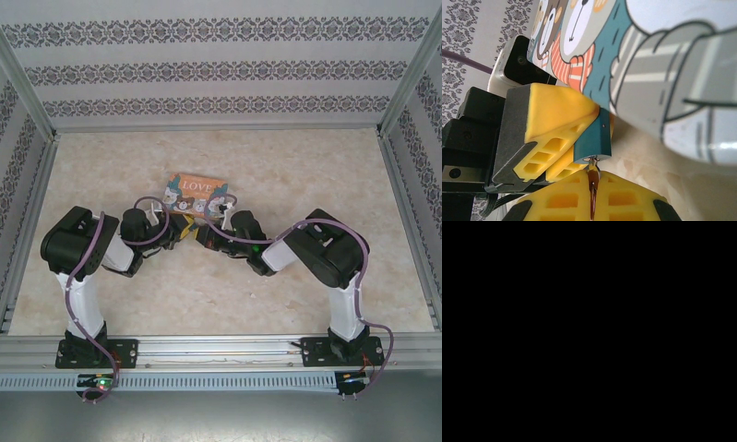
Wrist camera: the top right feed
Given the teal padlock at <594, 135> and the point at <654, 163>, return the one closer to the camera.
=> The teal padlock at <594, 135>.
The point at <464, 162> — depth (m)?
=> 0.115 m.
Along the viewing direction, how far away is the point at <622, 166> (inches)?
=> 5.3 in.
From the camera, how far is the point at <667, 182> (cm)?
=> 10.1 cm.
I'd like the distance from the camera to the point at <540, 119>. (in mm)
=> 87 mm.
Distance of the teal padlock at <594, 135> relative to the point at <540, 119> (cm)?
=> 2.7 cm.
